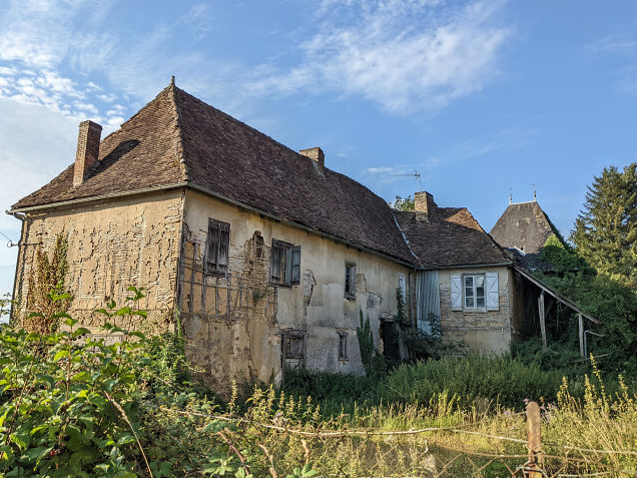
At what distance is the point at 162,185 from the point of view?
11.9m

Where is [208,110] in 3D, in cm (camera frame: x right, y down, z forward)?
(-352, -412, 1671)

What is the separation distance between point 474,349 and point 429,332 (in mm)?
1891

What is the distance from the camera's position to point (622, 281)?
20912mm

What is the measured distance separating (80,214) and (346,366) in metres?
9.11

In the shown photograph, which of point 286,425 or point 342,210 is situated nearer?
point 286,425

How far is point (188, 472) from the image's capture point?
370 centimetres

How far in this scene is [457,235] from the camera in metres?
22.7

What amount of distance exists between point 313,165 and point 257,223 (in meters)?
7.55

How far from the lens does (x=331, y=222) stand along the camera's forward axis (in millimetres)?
17271

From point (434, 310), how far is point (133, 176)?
13392 millimetres

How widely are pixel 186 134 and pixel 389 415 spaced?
8887 mm

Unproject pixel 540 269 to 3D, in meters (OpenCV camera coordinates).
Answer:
(11.34, 1.54, 26.24)

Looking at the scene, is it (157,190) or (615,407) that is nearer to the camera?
(615,407)

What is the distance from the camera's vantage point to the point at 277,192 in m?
15.7

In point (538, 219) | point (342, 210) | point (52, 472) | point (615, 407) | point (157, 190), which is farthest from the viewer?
point (538, 219)

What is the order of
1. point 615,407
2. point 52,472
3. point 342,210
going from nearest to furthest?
point 52,472, point 615,407, point 342,210

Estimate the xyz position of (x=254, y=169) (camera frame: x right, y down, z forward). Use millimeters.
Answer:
(-1954, -2124, 15945)

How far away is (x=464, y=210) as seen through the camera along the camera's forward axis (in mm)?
24301

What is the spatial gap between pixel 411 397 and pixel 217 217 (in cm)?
638

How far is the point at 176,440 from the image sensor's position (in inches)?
157

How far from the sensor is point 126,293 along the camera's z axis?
40.3 ft
